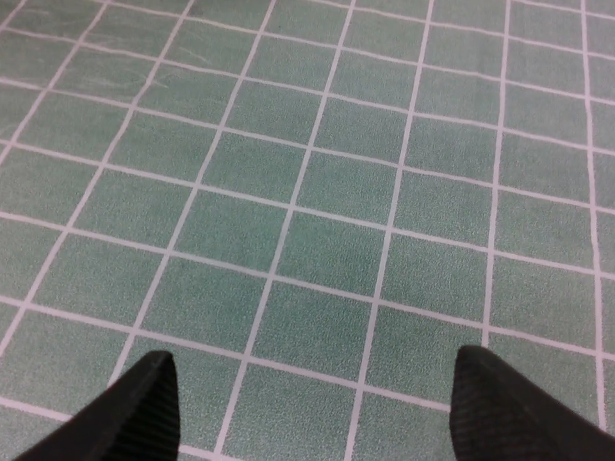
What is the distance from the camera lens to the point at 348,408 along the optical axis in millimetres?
225

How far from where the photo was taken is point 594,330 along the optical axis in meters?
0.25

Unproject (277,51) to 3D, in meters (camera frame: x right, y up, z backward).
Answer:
(-0.017, 0.103, -0.336)

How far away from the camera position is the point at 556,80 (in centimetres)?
33.8

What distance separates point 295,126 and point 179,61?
0.08m

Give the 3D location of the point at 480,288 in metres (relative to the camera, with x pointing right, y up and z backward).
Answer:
(0.076, -0.026, -0.258)

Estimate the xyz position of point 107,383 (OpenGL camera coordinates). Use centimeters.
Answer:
(-7.8, -6.0, -22.5)

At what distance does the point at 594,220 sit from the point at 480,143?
0.07m

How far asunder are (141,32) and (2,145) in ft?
0.34

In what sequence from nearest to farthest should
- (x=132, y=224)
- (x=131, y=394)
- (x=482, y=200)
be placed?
1. (x=131, y=394)
2. (x=132, y=224)
3. (x=482, y=200)

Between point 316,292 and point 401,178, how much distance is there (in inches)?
3.07

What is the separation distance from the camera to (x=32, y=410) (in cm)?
21.7

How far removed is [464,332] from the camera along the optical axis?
0.25 m

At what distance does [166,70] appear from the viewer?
1.057ft

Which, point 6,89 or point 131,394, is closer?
point 131,394

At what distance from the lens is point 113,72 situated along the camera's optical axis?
318 mm

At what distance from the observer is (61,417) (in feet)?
0.71

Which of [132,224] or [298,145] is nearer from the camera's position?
[132,224]

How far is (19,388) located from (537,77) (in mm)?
307

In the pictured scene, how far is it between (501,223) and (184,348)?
15.8cm

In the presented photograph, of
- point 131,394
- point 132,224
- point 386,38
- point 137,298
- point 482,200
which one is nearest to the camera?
point 131,394

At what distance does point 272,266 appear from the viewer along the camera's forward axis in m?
0.26

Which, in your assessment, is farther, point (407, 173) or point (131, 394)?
point (407, 173)
